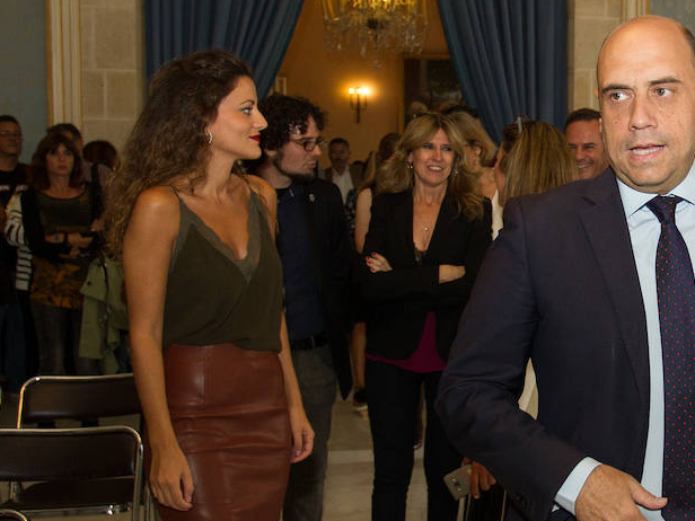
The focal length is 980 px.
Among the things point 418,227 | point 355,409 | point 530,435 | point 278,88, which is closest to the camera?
point 530,435

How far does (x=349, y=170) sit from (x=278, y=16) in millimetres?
2973

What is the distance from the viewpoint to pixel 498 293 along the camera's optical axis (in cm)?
143

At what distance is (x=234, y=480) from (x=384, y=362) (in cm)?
94

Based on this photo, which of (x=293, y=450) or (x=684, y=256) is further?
(x=293, y=450)

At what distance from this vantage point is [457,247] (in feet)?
10.5

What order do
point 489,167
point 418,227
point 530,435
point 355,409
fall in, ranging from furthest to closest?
point 355,409, point 489,167, point 418,227, point 530,435

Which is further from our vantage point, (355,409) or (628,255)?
(355,409)

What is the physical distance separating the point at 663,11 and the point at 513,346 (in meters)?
6.21

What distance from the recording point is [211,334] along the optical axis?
2242mm

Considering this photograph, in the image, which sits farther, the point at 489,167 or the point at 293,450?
the point at 489,167

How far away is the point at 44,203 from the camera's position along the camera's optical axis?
541 cm

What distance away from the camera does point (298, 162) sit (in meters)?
3.19

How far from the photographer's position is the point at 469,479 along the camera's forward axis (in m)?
2.52

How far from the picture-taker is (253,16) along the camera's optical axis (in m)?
6.82

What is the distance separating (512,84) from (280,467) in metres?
5.02

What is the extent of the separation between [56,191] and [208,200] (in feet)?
11.1

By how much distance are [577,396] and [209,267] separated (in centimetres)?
109

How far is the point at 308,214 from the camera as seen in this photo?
10.7ft

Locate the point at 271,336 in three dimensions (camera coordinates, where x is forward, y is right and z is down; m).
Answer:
(2.34, -0.18, 0.18)

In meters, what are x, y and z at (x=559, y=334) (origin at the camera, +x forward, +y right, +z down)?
(1.38, 0.30, 0.11)

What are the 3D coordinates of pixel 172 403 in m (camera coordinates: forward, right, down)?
(2.24, -0.40, 0.32)

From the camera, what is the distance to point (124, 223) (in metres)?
2.27
